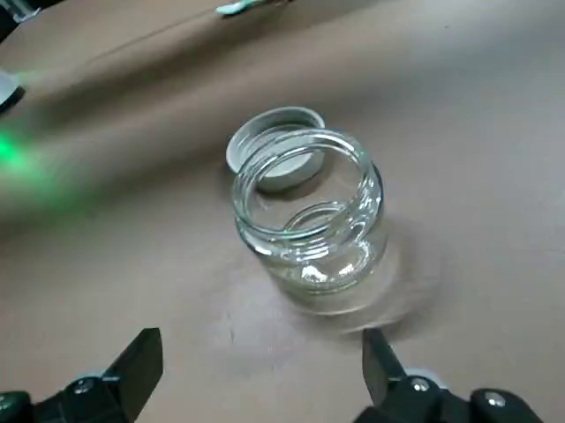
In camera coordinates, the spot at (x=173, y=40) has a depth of 54.3 centimeters.
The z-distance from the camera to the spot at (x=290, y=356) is 19.7 centimeters.
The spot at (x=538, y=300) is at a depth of 17.5 centimeters.
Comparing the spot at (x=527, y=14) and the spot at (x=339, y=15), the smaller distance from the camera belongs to the spot at (x=527, y=14).
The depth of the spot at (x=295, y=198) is 26.3 centimeters.
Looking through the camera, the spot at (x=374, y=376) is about 12.0 centimeters away.
